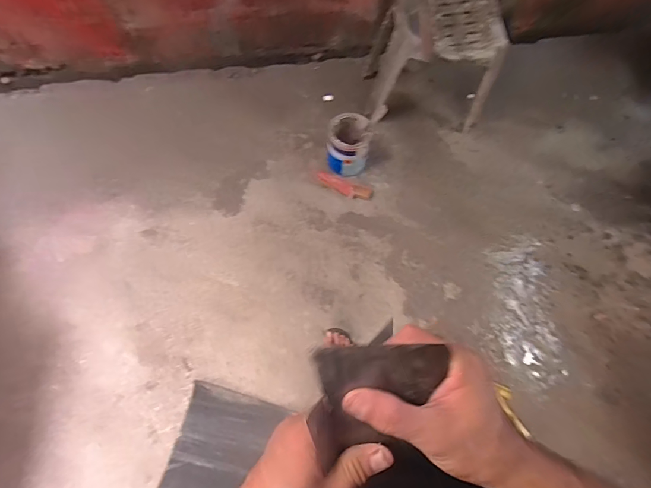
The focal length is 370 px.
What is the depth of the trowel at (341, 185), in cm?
155.9
